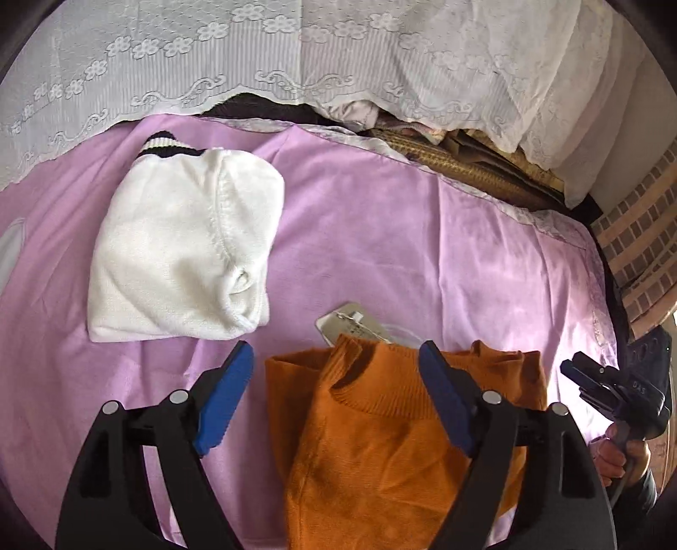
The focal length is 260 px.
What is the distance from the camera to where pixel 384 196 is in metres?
0.340

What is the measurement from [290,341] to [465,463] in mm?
199

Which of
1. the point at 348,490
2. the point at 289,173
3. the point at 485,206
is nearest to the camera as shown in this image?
the point at 348,490

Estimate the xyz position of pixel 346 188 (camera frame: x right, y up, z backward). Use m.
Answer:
(0.015, 0.120, -0.331)

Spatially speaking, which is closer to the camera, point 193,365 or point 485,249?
point 193,365

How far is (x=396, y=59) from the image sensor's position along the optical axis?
0.308 m

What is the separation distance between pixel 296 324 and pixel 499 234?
0.352 m

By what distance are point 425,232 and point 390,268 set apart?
87 mm

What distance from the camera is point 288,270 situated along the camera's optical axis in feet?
0.864

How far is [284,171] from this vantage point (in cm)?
31.8

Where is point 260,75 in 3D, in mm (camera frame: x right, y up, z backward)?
(-127, 341, -325)

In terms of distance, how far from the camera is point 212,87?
1.033 ft

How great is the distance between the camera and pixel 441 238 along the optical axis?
0.334m

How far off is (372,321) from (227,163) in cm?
22.9

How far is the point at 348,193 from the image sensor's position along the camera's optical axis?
1.077 feet

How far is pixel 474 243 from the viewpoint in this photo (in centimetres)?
35.0

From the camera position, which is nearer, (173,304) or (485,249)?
(173,304)
